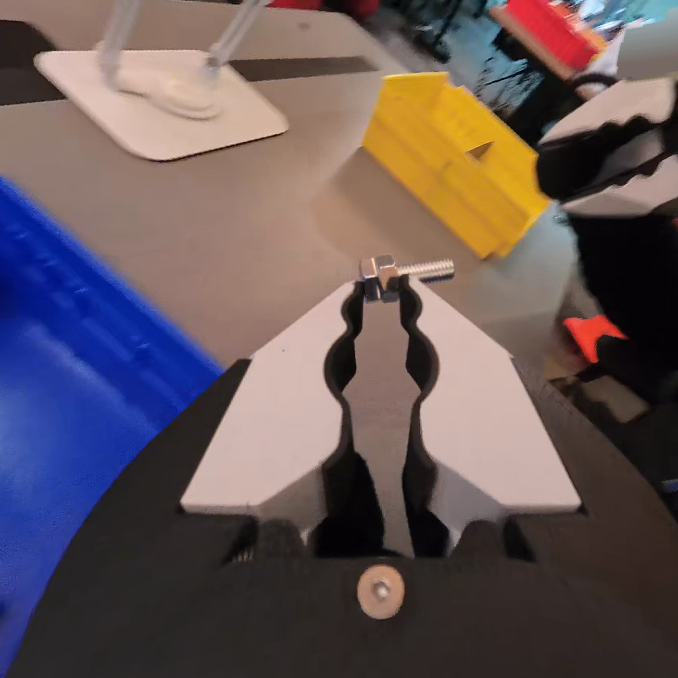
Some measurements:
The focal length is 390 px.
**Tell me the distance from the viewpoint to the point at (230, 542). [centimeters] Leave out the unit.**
6.2

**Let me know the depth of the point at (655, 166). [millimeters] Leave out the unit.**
207

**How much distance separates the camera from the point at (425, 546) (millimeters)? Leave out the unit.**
309

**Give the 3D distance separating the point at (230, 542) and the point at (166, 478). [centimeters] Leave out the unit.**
1.8

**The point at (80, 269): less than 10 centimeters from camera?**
No.

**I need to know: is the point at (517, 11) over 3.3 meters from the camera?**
No.

